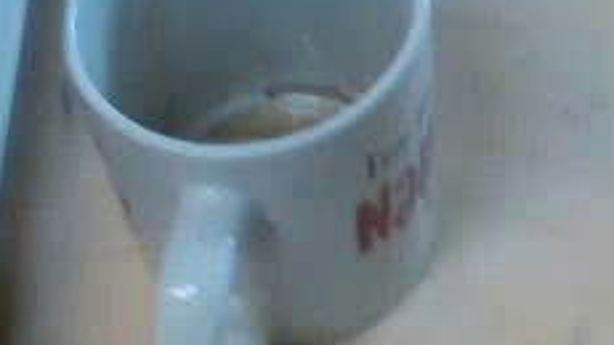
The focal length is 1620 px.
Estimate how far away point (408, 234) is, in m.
0.403
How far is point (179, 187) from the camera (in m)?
0.354
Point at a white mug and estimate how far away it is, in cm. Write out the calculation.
Position in the image: (251, 3)
Edges: (114, 186), (431, 97)
Span in pixels = √((431 - 114)² + (186 - 97)²) = 329 px
Physical span ≈ 7.4 cm
Distance = focal length · physical span / span in pixels = 1620 · 7.4 / 329 = 36.4 cm
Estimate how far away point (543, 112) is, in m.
0.447
